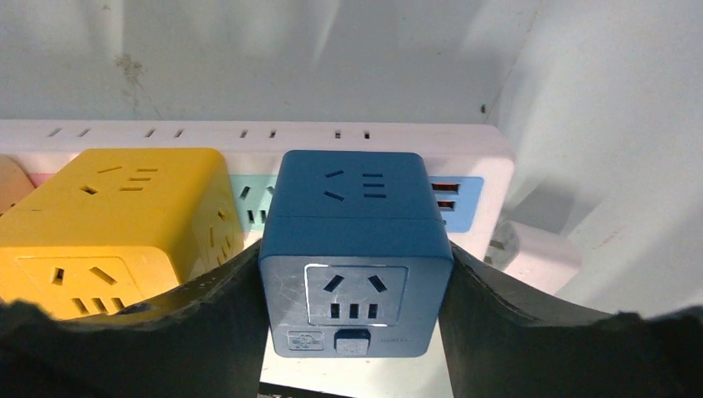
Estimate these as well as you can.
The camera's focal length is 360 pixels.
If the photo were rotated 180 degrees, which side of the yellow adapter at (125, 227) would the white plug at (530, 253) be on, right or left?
left
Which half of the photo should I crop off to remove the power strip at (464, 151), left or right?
right
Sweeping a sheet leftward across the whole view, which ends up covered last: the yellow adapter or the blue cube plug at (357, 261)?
the yellow adapter
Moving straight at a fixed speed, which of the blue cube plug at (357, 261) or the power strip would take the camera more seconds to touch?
the power strip
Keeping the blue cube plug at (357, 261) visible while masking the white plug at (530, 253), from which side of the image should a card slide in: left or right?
right
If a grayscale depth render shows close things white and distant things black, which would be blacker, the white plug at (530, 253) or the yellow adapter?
the white plug
